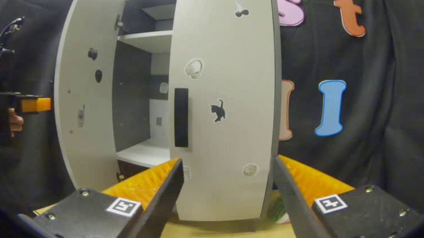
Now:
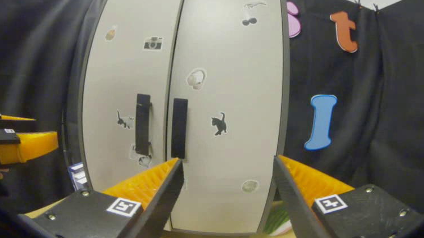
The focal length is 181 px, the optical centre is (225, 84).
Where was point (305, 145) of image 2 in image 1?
[315, 132]
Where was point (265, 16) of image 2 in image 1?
[257, 7]
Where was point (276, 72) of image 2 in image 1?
[269, 59]
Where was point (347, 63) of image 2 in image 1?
[355, 48]
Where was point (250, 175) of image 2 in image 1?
[250, 160]
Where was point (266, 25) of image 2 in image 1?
[258, 16]
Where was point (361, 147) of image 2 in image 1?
[375, 134]
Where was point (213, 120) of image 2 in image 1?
[213, 107]
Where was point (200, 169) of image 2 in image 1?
[202, 155]
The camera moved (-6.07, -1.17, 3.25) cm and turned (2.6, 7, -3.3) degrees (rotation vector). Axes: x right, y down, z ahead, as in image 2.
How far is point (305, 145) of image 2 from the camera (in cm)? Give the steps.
Same point in image 1: (315, 132)
Lens distortion: too large to triangulate
Depth ≈ 77.3 cm
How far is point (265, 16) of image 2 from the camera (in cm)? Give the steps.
Same point in image 1: (257, 7)
Lens distortion: too large to triangulate
Depth ≈ 42.0 cm
